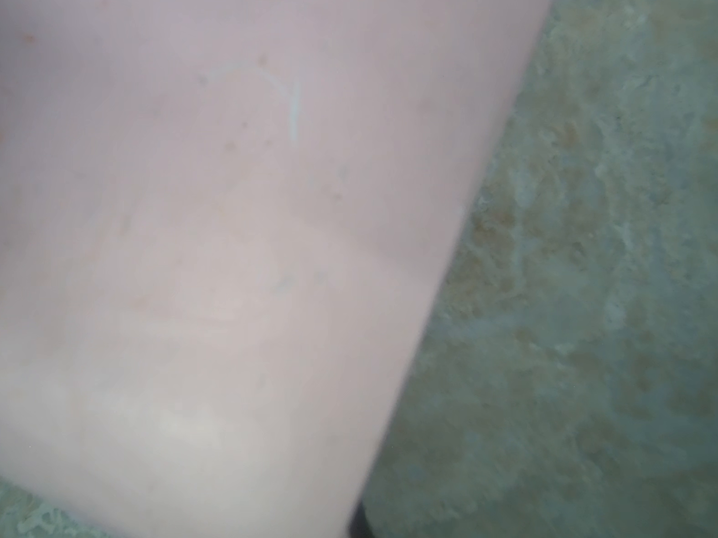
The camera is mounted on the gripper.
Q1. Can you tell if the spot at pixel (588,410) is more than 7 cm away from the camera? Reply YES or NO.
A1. YES.

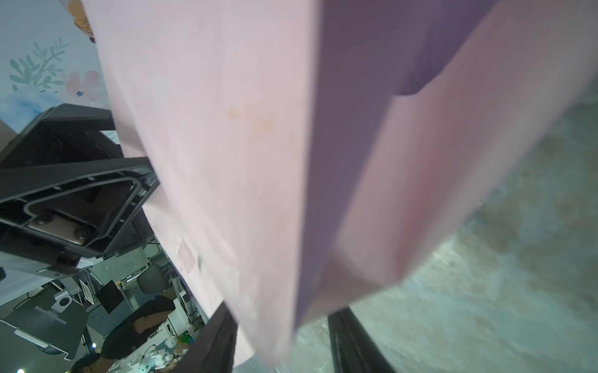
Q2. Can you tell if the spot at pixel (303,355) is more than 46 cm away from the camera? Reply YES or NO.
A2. NO.

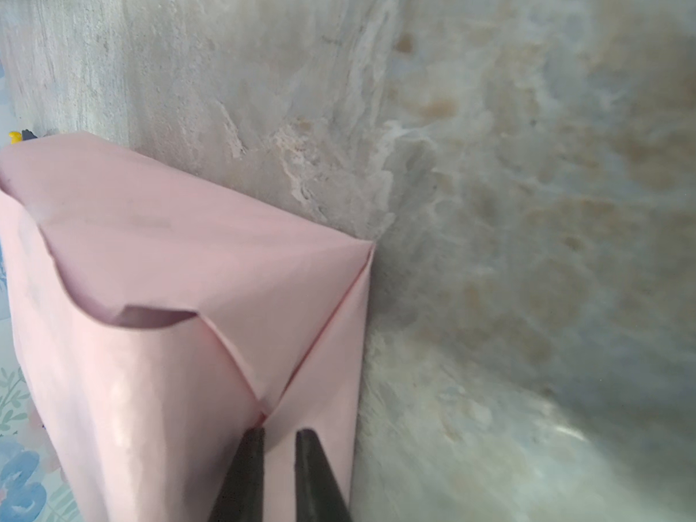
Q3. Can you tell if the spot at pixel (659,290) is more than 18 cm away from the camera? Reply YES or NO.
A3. NO.

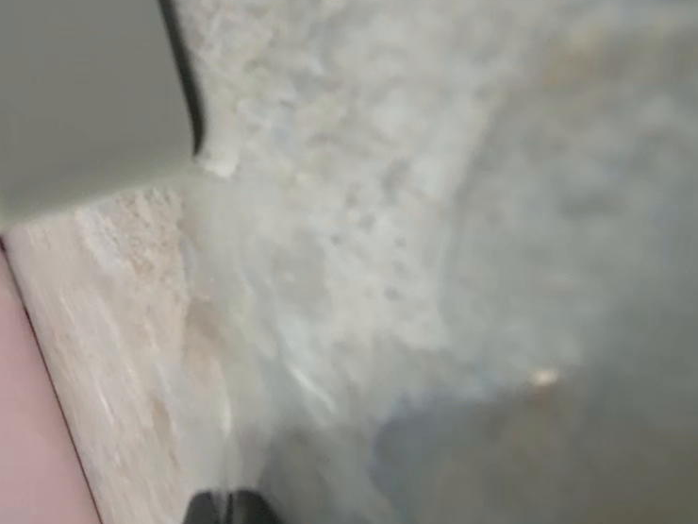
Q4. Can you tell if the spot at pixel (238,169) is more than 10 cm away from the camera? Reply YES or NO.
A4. NO.

